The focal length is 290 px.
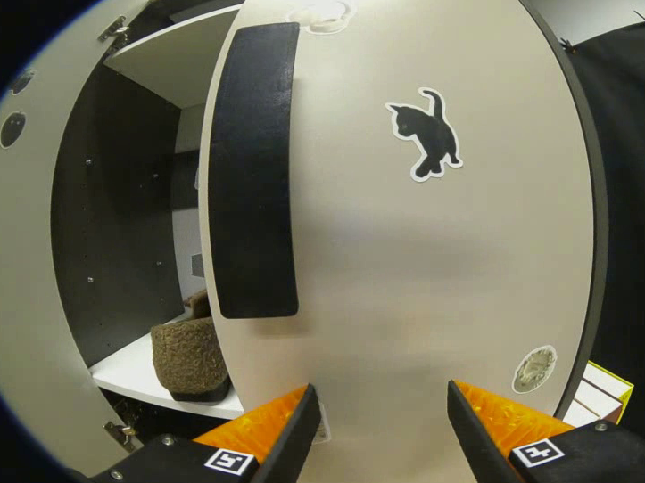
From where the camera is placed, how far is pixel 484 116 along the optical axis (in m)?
0.125

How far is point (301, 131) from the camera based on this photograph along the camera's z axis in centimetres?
13.0

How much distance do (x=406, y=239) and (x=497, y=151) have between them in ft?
0.252

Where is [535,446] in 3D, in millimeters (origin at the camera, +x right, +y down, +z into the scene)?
(65, 77, 49)

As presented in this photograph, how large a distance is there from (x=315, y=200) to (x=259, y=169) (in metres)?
0.036

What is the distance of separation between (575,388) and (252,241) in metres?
0.270

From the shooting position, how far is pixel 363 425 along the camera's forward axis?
13.8cm

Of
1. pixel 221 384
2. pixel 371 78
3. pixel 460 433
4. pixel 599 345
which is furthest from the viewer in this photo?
pixel 599 345

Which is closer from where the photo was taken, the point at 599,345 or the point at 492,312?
the point at 492,312

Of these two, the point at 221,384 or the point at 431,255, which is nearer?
the point at 431,255

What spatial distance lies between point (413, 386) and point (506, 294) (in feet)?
0.261

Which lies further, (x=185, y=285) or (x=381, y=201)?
(x=185, y=285)

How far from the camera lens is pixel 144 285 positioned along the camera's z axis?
0.397m

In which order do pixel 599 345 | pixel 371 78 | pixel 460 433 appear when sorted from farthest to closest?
pixel 599 345, pixel 371 78, pixel 460 433

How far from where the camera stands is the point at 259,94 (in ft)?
0.342

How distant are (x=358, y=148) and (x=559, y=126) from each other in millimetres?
137

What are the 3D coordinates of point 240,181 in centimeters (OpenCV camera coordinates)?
(-3.3, -2.6, 10.6)

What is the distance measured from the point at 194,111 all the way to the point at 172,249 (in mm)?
317

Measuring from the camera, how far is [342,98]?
0.128 meters

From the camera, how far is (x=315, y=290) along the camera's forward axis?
0.134m

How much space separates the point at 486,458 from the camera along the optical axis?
0.057m

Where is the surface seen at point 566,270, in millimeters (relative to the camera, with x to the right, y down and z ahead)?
(148, 19, 127)

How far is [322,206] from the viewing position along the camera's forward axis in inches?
5.21
